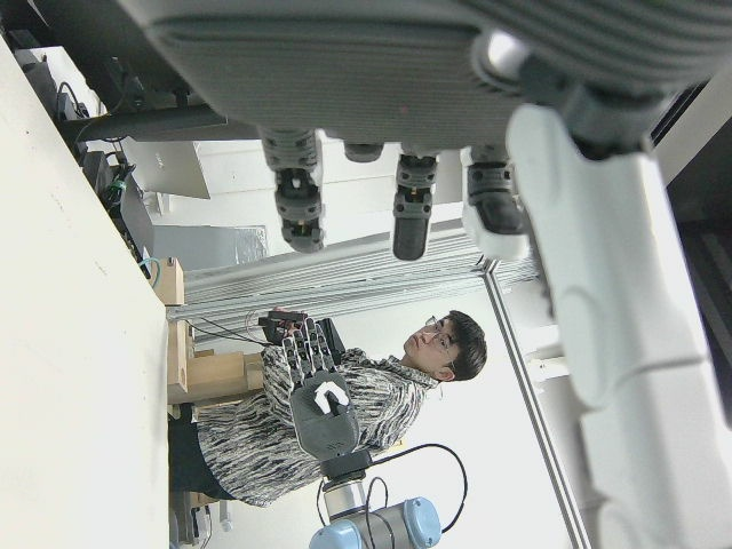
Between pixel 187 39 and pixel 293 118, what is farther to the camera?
pixel 293 118

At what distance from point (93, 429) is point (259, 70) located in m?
0.904

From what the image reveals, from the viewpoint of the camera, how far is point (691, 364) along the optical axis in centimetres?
7.9

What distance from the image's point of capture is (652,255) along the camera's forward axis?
0.264ft

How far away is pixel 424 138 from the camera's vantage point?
0.392ft

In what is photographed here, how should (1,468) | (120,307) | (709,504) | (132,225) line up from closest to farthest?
(709,504)
(1,468)
(120,307)
(132,225)

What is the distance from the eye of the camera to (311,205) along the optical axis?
0.701 feet

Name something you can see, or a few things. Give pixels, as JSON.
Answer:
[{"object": "person", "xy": [383, 403]}]

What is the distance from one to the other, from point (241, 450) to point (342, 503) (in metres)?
0.955

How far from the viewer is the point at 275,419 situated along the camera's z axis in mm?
1694

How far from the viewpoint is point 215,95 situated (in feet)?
0.348

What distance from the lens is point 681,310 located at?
0.262 feet

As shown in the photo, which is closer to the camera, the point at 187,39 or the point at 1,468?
the point at 187,39

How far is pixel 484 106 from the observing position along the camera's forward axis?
10.8cm

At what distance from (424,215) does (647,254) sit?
0.181m

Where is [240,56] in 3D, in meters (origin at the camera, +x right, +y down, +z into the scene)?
(-0.023, -0.039, 0.095)

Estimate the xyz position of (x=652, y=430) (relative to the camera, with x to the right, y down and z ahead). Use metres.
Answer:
(0.042, 0.023, 0.077)

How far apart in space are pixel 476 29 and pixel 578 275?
0.044 m
